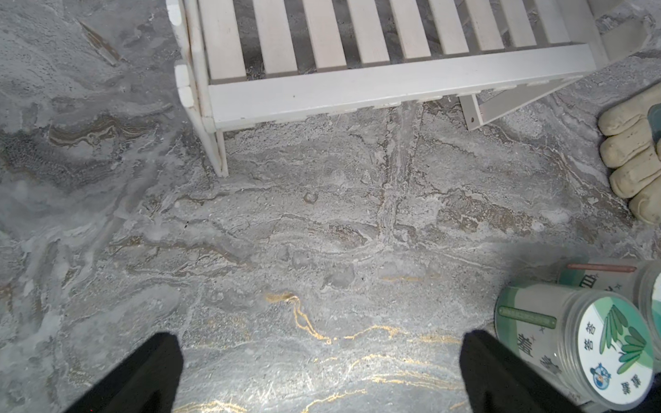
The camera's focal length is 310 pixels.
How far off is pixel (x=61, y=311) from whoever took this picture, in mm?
250

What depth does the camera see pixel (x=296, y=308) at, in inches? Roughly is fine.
12

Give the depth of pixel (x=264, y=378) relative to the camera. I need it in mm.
283

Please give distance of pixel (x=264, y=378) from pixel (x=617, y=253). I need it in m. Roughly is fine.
0.43

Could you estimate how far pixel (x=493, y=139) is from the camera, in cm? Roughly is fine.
37

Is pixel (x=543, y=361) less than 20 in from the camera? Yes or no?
yes

